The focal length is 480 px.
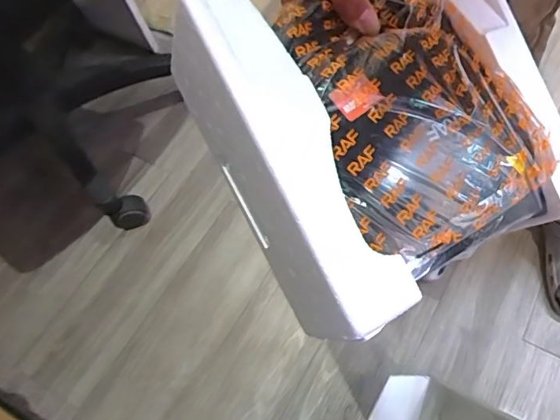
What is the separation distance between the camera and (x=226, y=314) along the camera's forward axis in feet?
2.805

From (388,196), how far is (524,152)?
5.36 inches

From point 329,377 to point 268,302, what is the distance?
0.166 metres

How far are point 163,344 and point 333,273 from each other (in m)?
0.624

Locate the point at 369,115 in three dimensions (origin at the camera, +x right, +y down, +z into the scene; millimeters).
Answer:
(65, -67, 330)

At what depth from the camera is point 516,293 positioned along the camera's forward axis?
2.593 ft

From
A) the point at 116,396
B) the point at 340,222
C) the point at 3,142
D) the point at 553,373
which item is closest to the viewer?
the point at 340,222

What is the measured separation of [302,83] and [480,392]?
0.640 metres

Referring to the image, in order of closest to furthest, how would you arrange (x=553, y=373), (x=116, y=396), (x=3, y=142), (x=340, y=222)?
(x=340, y=222)
(x=553, y=373)
(x=116, y=396)
(x=3, y=142)

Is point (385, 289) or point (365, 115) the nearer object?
point (385, 289)

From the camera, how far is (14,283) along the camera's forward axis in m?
0.938

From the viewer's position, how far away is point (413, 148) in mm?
332

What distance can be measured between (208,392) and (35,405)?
26.3 cm

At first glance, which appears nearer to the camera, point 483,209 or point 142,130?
point 483,209

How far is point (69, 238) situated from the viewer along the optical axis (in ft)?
3.236

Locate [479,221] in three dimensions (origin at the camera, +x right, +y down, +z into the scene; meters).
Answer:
(0.147, 0.009, 0.332)

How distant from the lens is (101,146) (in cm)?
105.8

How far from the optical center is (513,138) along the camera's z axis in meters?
0.362

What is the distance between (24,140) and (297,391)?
2.293ft

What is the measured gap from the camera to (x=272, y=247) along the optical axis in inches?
14.11

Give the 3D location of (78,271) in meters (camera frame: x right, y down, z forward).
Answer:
(-0.355, 0.111, 0.936)

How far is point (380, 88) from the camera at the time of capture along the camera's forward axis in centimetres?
33.5
